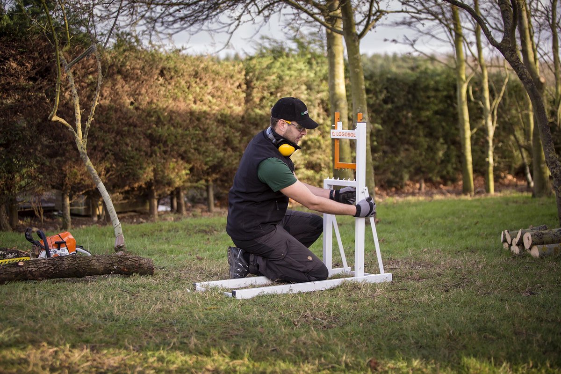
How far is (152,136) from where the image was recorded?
973cm

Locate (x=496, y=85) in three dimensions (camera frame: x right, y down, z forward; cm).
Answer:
(652, -304, 1580)

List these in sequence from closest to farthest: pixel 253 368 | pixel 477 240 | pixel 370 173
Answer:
pixel 253 368
pixel 477 240
pixel 370 173

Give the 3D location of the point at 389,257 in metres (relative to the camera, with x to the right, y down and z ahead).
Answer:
(1.32, 0.86, 6.35)

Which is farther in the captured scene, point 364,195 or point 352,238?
point 352,238

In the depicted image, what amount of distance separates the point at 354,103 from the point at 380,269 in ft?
14.4

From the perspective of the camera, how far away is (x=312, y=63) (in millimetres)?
13820

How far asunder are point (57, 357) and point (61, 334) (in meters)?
0.37

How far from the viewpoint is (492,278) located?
4.99m

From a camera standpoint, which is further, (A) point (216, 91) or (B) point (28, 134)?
(A) point (216, 91)

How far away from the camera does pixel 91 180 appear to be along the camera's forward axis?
342 inches

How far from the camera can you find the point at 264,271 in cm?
499

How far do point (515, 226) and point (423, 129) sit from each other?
24.7 feet

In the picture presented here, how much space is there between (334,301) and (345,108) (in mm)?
5991

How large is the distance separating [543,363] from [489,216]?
278 inches

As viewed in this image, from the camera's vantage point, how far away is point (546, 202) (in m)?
10.8

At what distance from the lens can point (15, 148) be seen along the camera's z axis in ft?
25.3

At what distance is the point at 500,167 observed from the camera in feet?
54.6

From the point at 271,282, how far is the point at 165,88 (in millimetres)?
5952

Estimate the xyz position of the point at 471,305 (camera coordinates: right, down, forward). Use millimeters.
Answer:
(1495, 930, 4105)

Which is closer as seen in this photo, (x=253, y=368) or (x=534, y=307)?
(x=253, y=368)

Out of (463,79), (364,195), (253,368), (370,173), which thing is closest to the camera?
(253,368)

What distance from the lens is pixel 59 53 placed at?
6500 millimetres
